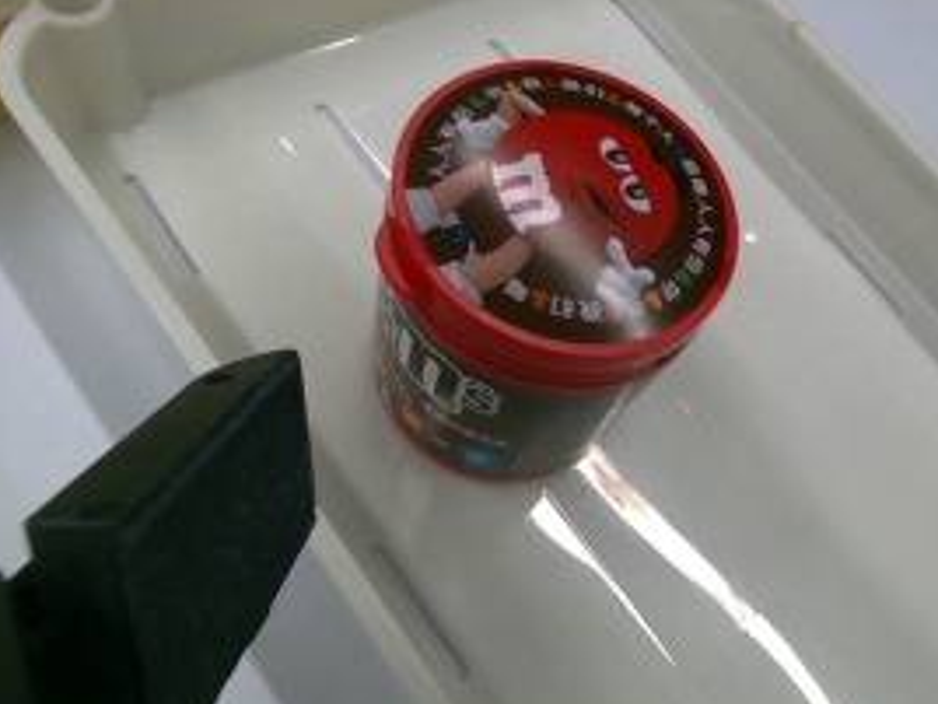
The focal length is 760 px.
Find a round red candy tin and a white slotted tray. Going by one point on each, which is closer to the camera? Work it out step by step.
Round red candy tin: at (561, 225), depth ≈ 13.0 cm
White slotted tray: at (719, 590), depth ≈ 19.2 cm
Compare the depths: 13.0 < 19.2
Answer: round red candy tin
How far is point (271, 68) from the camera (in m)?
0.224
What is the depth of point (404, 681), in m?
0.129
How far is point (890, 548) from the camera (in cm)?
21.1
